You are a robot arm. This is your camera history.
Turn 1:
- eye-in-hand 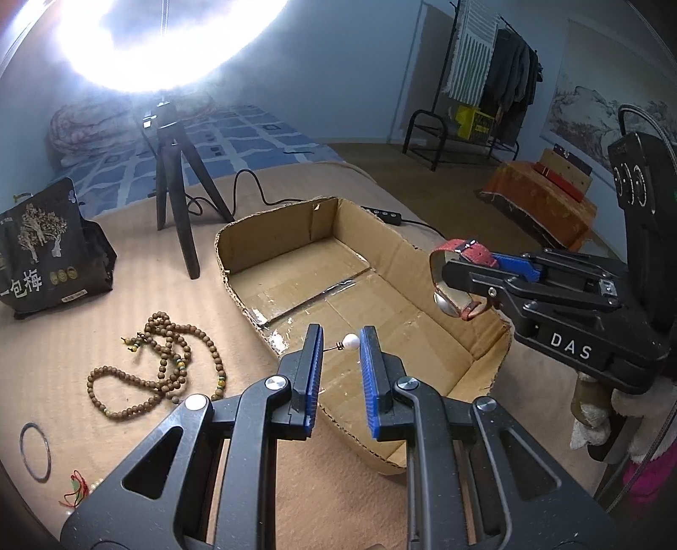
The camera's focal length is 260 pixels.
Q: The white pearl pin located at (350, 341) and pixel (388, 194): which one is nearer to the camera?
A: The white pearl pin located at (350, 341)
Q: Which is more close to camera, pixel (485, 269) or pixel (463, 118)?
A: Pixel (485, 269)
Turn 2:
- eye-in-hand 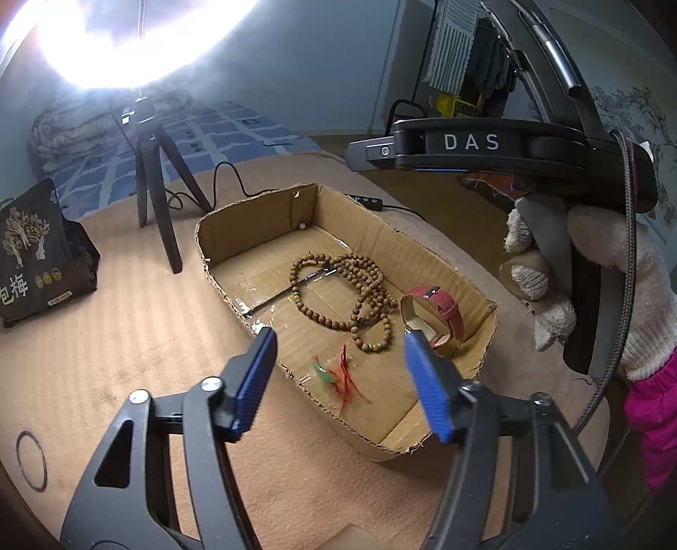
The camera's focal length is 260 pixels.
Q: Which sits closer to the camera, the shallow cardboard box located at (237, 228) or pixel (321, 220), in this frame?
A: The shallow cardboard box located at (237, 228)
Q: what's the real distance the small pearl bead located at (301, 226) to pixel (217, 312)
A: Approximately 6.1 inches
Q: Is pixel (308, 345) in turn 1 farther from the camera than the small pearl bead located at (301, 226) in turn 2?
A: No
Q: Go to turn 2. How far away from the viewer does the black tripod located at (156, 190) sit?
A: Approximately 8.8 inches
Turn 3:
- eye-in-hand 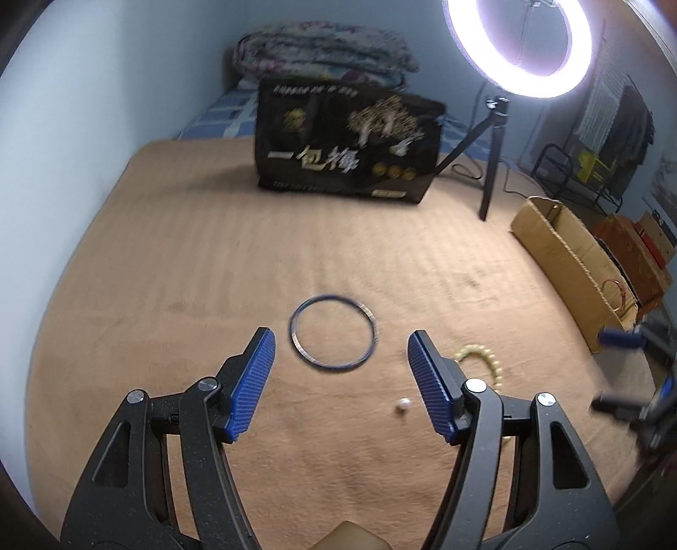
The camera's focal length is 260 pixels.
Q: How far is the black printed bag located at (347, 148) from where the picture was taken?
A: Approximately 11.7 inches
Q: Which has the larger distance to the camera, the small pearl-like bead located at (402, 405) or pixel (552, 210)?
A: Pixel (552, 210)
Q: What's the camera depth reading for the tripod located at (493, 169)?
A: Approximately 13.3 inches
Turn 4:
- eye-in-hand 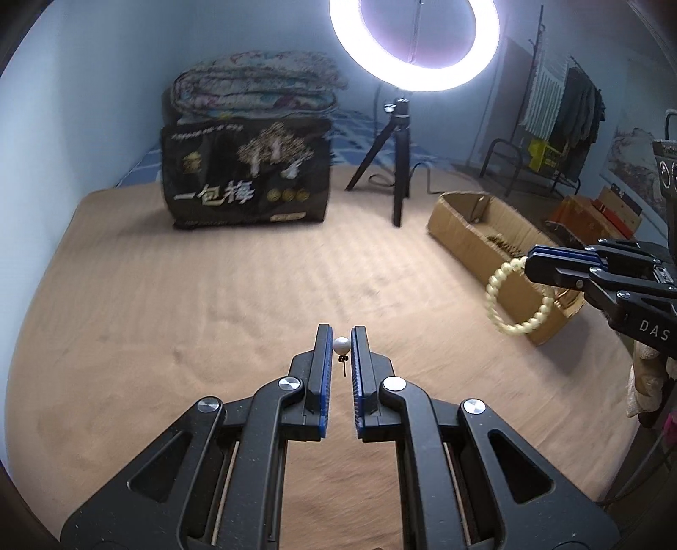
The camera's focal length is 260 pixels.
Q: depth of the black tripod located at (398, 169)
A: Approximately 15.0 inches
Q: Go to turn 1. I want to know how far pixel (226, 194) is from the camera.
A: Approximately 16.0 inches
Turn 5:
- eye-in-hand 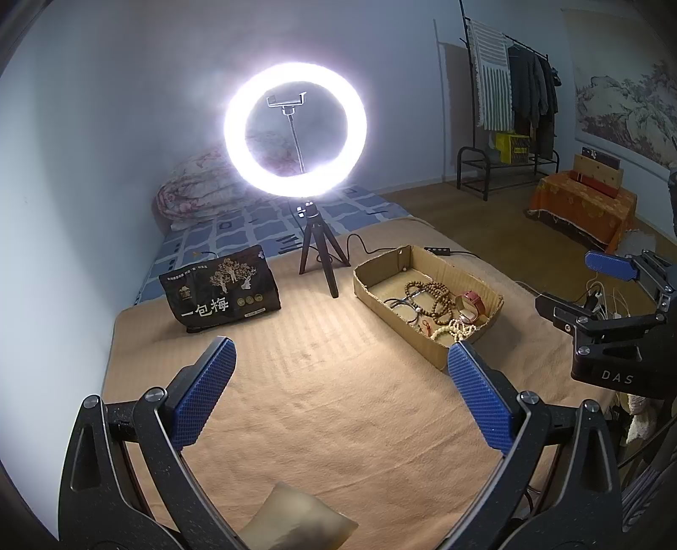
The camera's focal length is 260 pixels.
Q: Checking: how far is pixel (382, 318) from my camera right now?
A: Approximately 18.5 inches
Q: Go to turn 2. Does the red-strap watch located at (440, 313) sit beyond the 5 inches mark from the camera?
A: Yes
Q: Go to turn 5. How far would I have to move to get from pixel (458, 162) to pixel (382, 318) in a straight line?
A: Approximately 73.5 inches
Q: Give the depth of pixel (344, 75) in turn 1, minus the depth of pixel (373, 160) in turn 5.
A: -18.2 inches
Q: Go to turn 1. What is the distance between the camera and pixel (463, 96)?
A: Approximately 56.3 inches
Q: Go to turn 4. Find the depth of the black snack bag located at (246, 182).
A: Approximately 12.5 inches
